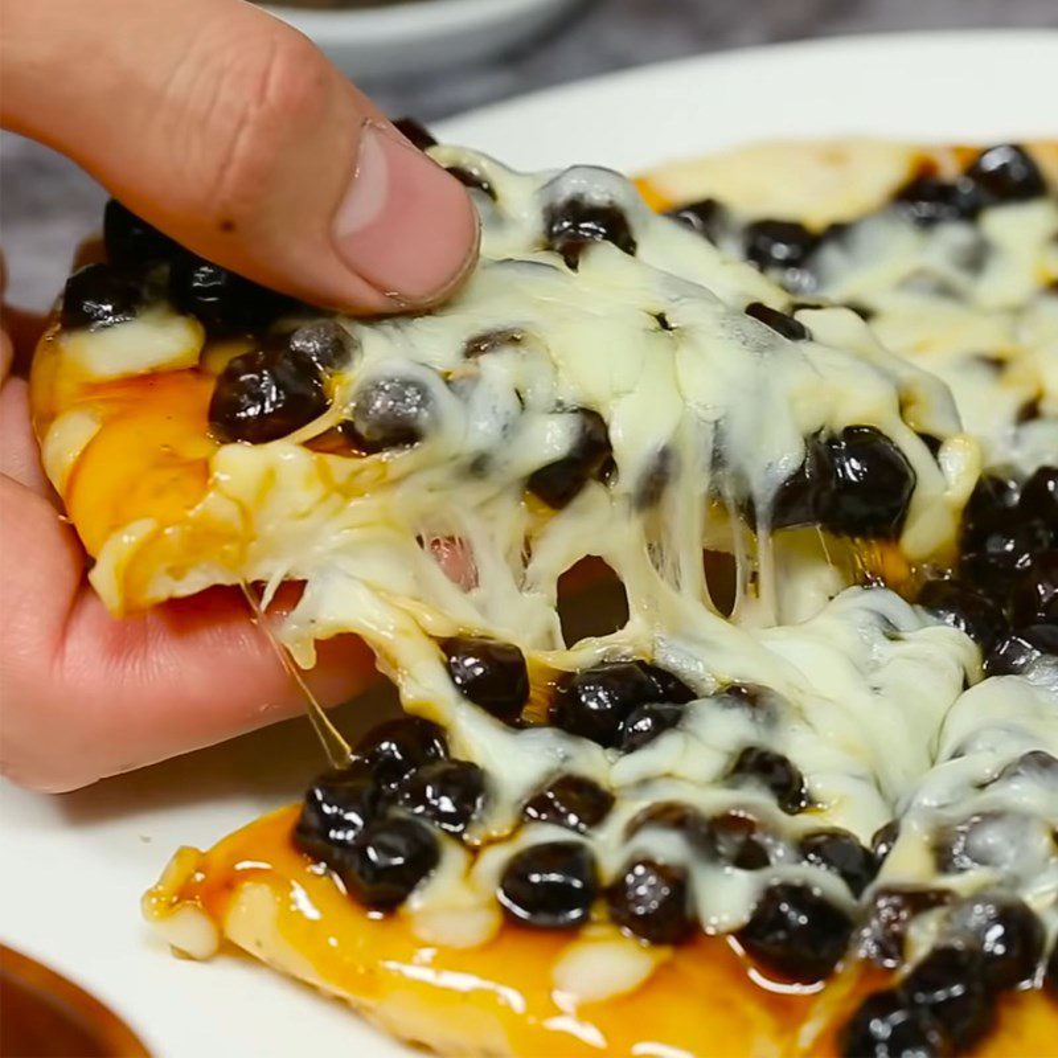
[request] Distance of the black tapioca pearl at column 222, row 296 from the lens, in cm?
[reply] Looks like 24.3 centimeters.
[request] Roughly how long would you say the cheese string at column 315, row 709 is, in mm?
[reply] Estimated 19 millimeters.
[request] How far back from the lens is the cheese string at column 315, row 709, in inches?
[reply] The cheese string at column 315, row 709 sits about 9.3 inches away.
